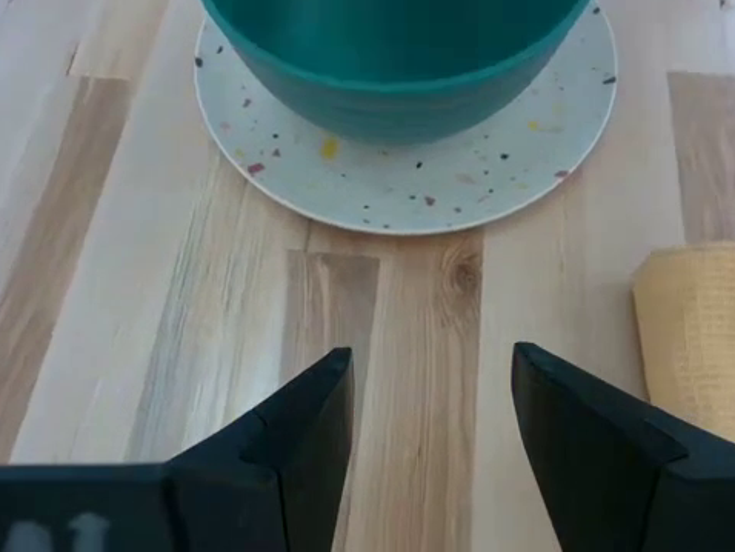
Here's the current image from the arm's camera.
Along the hand's own axes, what displacement gets it to the speckled white plate at pixel [439, 188]?
right 14 millimetres, up 18 millimetres and forward 125 millimetres
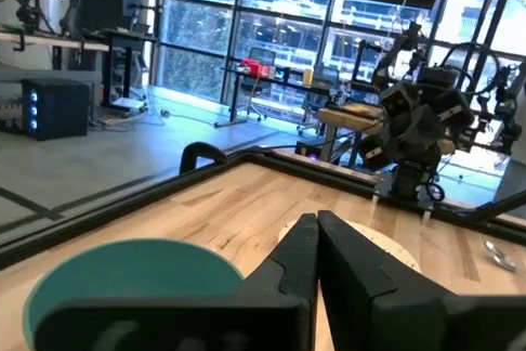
Along the hand's own axes, what displacement gets it to the teal bowl at pixel [135, 269]?
left 140 millimetres, down 135 millimetres and forward 161 millimetres
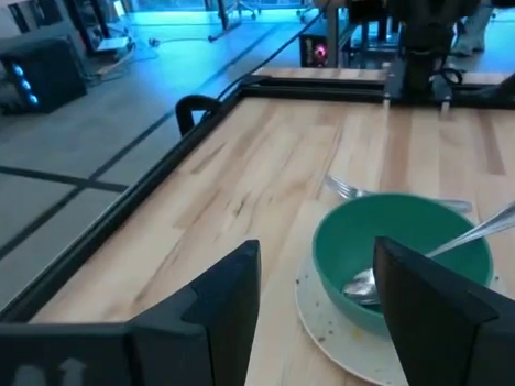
Along the hand's own axes, what displacement gets it to the pale speckled plate at pixel [362, 352]?
right 59 millimetres, down 181 millimetres and forward 146 millimetres
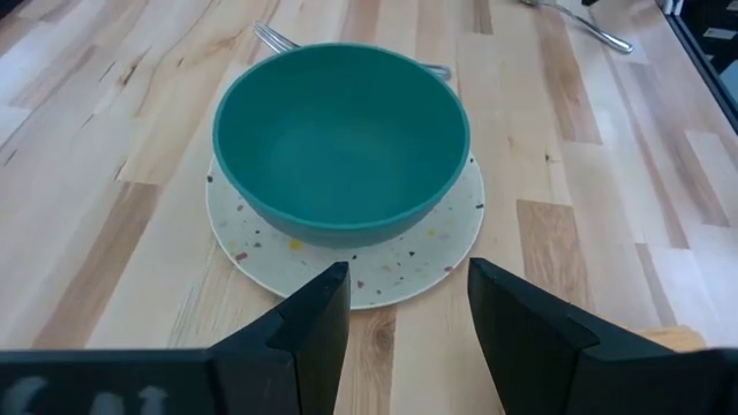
Along the hand's own axes, what displacement gets it to the teal bowl at pixel [341, 128]?
left 34 millimetres, up 17 millimetres and forward 195 millimetres
